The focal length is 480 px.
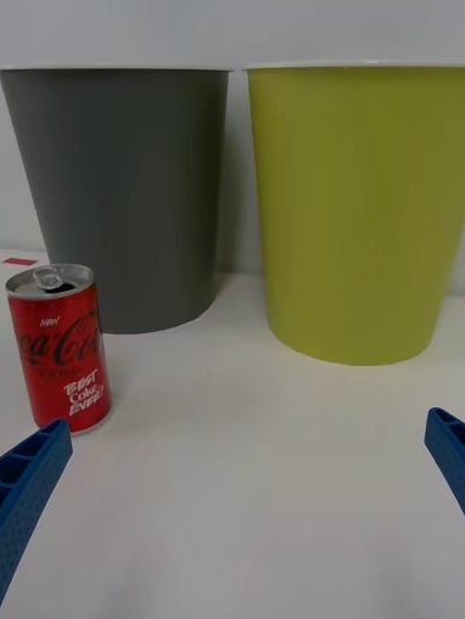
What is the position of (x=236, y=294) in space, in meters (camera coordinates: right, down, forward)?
(0.005, -0.017, 0.528)

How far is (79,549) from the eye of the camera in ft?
0.815

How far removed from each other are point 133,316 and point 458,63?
32.0 cm

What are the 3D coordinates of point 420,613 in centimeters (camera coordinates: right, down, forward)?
(8.4, 13.6, 21.5)

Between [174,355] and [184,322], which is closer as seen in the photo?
[174,355]

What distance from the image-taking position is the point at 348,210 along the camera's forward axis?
333 millimetres

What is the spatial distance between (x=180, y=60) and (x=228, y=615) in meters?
0.487

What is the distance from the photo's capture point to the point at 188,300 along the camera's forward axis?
18.07 inches

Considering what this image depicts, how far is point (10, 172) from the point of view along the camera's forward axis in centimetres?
62.9

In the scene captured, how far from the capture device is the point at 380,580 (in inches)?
9.02

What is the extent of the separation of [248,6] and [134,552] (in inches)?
18.42

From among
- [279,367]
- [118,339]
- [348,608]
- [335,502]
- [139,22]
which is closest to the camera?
[348,608]

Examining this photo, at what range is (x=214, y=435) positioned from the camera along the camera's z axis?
0.323 m

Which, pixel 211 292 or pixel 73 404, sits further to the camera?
pixel 211 292

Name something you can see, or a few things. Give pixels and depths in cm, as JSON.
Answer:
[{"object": "yellow-green bin", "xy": [373, 203], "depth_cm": 32.6}, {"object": "gray bin", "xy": [118, 191], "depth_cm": 38.1}, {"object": "red can", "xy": [61, 345], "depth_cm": 29.0}]

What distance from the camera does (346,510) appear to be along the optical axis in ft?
0.875

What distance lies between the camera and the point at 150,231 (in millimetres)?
404

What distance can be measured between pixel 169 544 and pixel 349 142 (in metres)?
0.262
